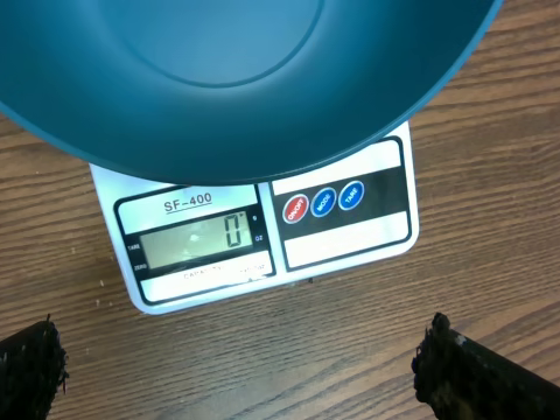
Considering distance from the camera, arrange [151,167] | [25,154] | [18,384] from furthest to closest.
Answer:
[25,154]
[151,167]
[18,384]

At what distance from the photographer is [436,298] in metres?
0.227

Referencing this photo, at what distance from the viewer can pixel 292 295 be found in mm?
212

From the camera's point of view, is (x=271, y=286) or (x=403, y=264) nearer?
(x=271, y=286)

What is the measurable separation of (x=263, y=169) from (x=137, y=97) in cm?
7.9

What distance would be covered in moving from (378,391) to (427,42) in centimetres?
19.0

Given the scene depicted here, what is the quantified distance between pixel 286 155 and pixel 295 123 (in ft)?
0.124

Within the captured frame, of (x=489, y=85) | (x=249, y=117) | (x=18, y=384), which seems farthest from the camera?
(x=489, y=85)

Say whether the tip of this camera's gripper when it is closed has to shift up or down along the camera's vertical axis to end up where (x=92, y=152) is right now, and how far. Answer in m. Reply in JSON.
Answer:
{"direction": "up", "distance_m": 0.049}

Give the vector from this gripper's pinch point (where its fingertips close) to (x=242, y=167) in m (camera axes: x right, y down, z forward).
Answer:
(-0.003, -0.047, 0.019)

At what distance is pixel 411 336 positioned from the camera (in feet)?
0.743

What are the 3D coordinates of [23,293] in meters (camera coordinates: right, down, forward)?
(-0.135, 0.044, 0.187)

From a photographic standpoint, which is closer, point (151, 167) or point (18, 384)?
point (18, 384)

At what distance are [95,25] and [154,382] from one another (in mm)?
181

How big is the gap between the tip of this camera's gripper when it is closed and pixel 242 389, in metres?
0.136

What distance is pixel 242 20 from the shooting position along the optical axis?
171mm

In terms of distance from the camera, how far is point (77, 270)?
0.626 feet

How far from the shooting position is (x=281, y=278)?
0.195 meters

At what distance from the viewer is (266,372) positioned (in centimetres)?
21.4

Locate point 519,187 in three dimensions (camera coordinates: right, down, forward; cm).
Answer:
(13.7, -1.3, 22.8)

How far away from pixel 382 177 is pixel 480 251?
83 mm

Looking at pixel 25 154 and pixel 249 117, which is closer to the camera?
pixel 249 117

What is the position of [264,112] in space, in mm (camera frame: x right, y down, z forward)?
(-7, -41, 162)

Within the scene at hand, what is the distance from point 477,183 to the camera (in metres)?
0.223

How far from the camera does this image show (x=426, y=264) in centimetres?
22.3

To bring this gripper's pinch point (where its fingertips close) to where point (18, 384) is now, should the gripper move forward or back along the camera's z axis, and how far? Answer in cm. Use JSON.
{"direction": "back", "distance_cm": 2.0}

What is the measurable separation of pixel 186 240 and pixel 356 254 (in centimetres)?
8.7
